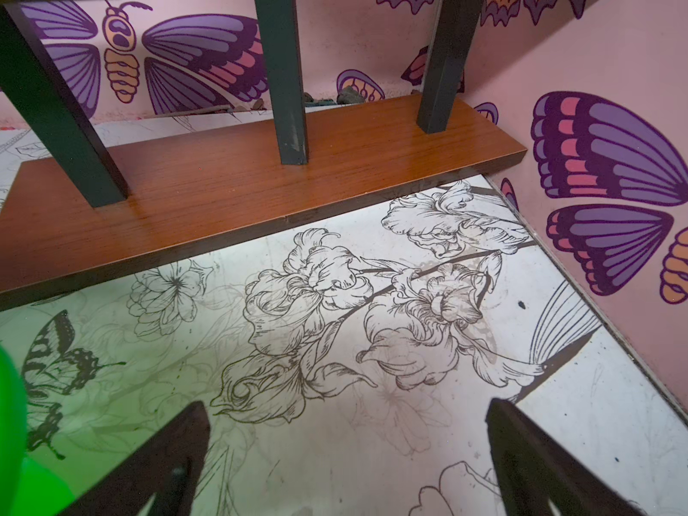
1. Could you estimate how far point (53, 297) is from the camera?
around 20.5cm
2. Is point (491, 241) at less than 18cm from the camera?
no
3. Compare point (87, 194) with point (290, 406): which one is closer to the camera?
point (290, 406)
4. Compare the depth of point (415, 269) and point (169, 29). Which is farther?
point (169, 29)
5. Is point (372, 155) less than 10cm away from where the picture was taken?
no
